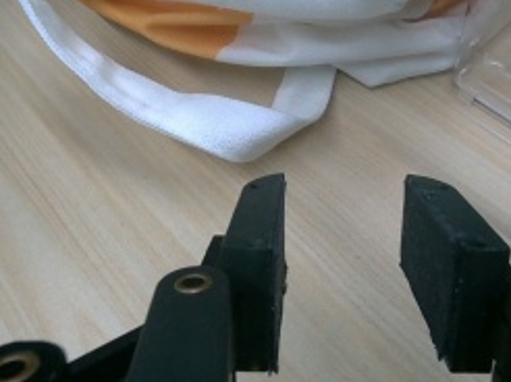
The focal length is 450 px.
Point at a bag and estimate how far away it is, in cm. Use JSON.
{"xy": [314, 3], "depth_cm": 14.5}
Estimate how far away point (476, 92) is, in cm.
18.3
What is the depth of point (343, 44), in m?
0.171
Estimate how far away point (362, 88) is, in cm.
19.3
